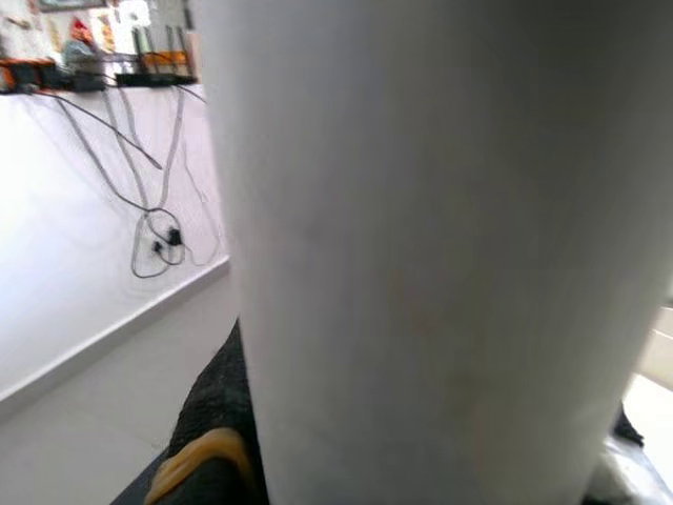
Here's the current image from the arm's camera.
Comparing how far the point at (x=13, y=255) and the point at (x=199, y=485) are from the camera, the farther is the point at (x=13, y=255).
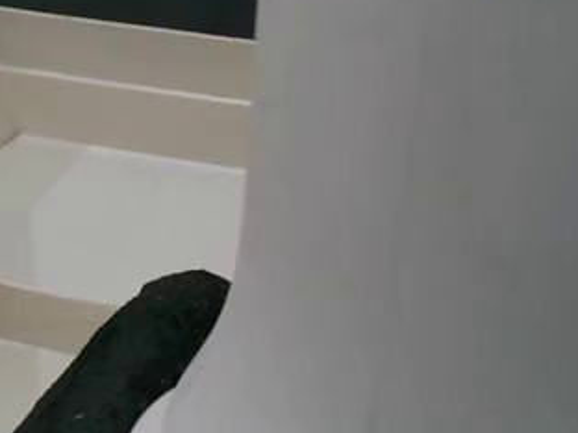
Comparing how far the point at (x=554, y=258) and the point at (x=19, y=176) are from the camera, the farther is the point at (x=19, y=176).
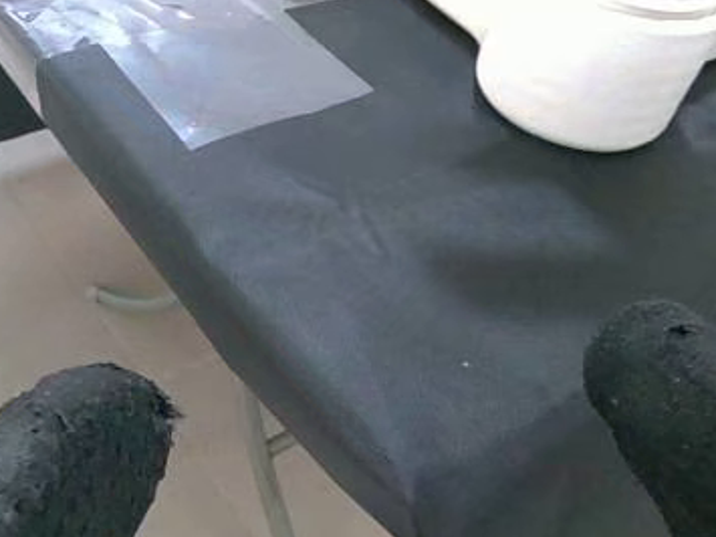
Comparing how far the point at (x=547, y=43) and the point at (x=470, y=467) are from the camera, the farther is the point at (x=547, y=43).
